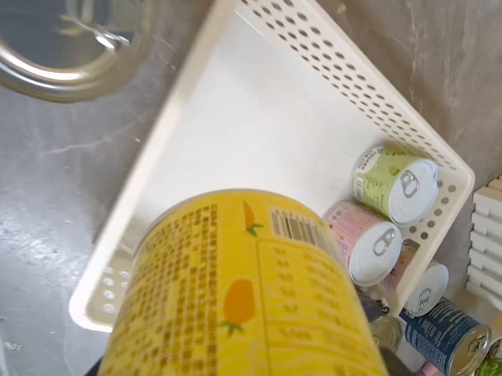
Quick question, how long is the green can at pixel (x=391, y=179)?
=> 0.099 m.
